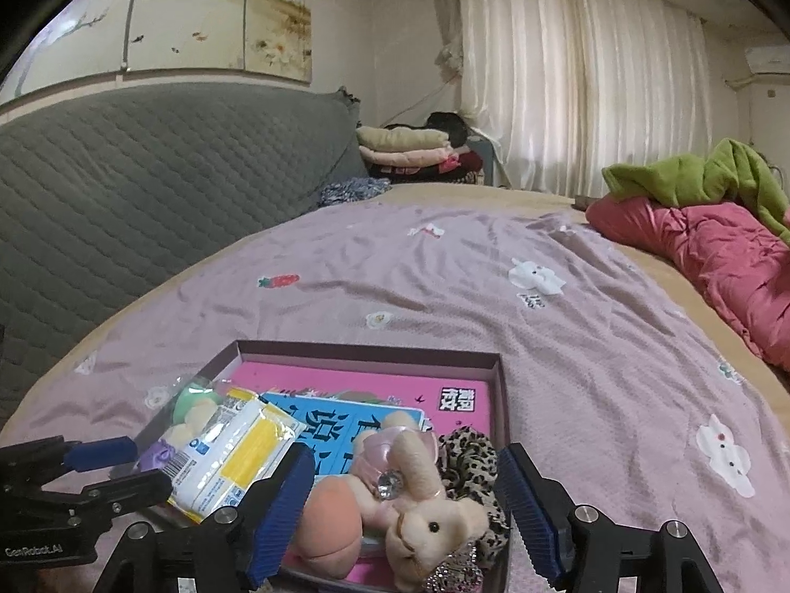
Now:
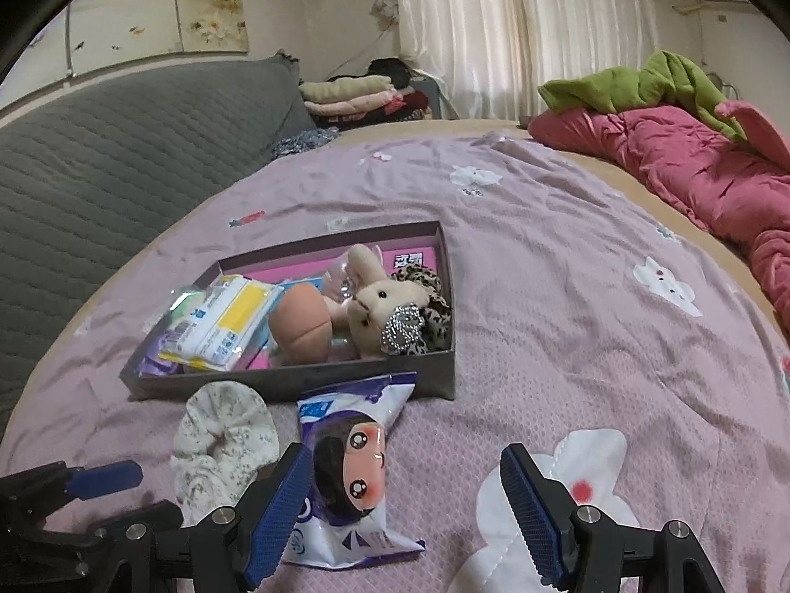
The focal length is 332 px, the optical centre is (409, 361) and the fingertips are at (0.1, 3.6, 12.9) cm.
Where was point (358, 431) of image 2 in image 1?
out of view
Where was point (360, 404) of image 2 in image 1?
out of view
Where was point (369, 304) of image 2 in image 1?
[415, 545]
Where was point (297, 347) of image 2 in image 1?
[319, 564]
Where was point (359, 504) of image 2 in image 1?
out of view
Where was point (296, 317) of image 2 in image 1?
[322, 536]
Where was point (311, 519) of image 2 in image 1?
out of view
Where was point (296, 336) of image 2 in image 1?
[319, 555]
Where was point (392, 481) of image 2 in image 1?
out of view
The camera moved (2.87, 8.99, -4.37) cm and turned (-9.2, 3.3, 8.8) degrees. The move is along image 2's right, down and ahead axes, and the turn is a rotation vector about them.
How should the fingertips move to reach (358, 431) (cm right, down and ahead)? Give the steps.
Match in image 1: out of view, so can't triangulate
Depth ≈ 15.9 cm
Right of the camera ≈ -2.5 cm
Down from the camera ≈ 3.5 cm
From the fingertips = (right, down, depth) − fingertips = (-2.5, 3.5, 15.9) − (0.1, 3.6, 12.9) = (-2.6, -0.1, 3.0) cm
Between the fingers? no
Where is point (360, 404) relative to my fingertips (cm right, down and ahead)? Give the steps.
Match in image 1: out of view, so can't triangulate
Depth ≈ 17.1 cm
Right of the camera = (x − centre x) × depth ÷ focal length = (360 − 409) × 17.1 ÷ 332 = -2.5 cm
Down from the camera = (y − centre y) × depth ÷ focal length = (404 − 361) × 17.1 ÷ 332 = 2.2 cm
From the fingertips = (right, down, depth) − fingertips = (-2.5, 2.2, 17.1) − (0.1, 3.6, 12.9) = (-2.6, -1.4, 4.2) cm
Between the fingers? no
